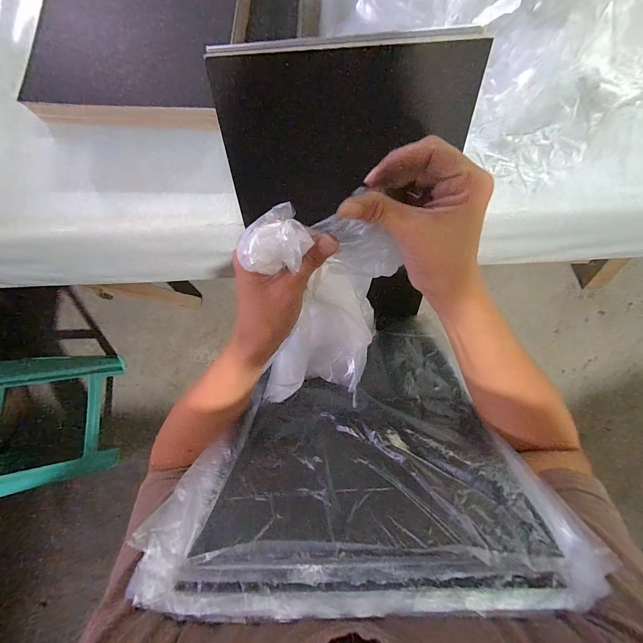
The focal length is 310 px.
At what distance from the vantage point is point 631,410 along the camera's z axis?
1.112 m

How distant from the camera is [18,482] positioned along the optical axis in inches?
33.26

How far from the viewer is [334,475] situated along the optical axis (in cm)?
26.3

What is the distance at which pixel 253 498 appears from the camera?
0.826 feet

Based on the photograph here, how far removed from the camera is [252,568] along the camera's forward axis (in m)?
0.207

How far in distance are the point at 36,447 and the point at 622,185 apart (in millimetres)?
1716

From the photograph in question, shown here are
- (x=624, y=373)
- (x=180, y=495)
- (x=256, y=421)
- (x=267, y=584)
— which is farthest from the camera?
(x=624, y=373)

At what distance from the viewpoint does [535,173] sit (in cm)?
39.5

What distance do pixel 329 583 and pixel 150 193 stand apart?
0.495 metres

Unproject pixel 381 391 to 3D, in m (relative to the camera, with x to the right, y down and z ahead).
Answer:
(0.068, 0.079, 0.345)

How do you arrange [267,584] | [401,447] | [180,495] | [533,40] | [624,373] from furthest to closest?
[624,373] → [533,40] → [401,447] → [180,495] → [267,584]

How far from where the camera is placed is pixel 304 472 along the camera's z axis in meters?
0.269

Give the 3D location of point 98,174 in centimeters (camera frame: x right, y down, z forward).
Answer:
(-32.2, -21.2, 44.4)

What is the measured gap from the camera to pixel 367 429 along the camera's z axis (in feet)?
0.970

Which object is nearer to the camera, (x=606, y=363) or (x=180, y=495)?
(x=180, y=495)

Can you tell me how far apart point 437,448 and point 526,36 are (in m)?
0.506

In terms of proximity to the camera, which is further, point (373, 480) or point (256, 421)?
point (256, 421)

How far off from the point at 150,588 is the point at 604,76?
721mm

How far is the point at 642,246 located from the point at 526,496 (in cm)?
52.7

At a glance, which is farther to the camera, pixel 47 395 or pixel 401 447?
pixel 47 395

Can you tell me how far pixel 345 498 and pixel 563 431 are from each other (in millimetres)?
198

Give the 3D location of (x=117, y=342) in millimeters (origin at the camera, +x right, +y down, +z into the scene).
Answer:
(-801, 82, 1206)

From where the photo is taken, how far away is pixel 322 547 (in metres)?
0.212
